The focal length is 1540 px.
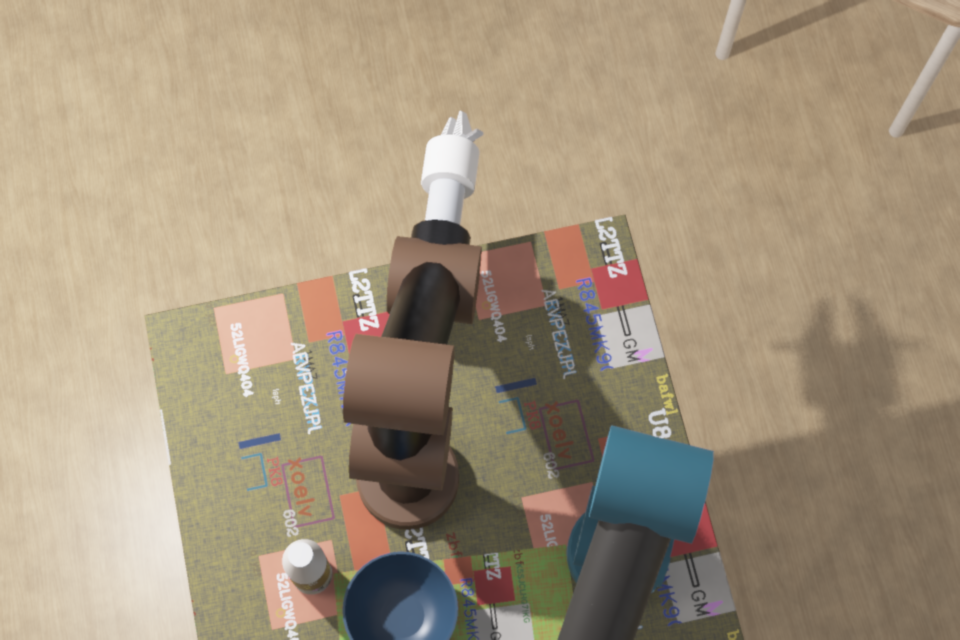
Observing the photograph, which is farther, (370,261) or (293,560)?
(370,261)

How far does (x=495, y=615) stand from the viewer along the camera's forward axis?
200.0cm

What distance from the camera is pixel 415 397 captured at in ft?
5.562

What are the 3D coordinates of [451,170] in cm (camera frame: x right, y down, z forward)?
(-3.8, -20.0, 205.9)

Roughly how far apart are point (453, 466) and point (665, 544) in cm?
47.0

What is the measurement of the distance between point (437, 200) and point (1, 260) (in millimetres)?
1267

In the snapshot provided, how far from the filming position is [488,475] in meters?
2.062

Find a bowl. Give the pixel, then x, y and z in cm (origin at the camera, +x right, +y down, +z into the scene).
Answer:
(400, 600), at (-10.4, 36.5, 200.2)

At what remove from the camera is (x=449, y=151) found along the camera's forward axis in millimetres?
2073

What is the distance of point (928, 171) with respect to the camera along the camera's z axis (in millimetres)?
3041

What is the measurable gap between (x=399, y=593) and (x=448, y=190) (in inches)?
21.13

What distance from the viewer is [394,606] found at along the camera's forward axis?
6.561 feet

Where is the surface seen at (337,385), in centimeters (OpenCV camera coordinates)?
(-19.5, 9.0, 210.3)

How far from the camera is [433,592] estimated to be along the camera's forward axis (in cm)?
199.5

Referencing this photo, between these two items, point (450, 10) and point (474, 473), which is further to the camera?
point (450, 10)

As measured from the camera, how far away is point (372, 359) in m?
1.703

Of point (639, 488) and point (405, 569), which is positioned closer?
point (639, 488)

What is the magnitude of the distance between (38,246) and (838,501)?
1.597 metres
